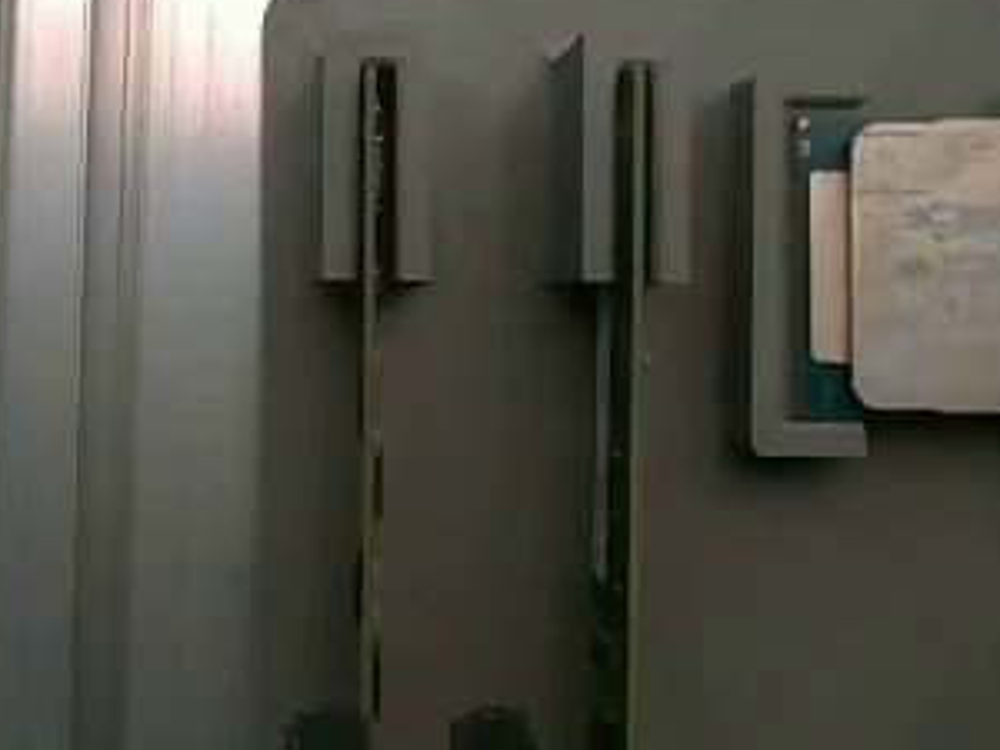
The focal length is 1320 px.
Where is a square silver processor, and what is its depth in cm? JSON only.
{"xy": [978, 215], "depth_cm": 19.3}
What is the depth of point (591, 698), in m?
0.203
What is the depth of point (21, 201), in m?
0.211
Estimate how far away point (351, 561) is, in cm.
20.6
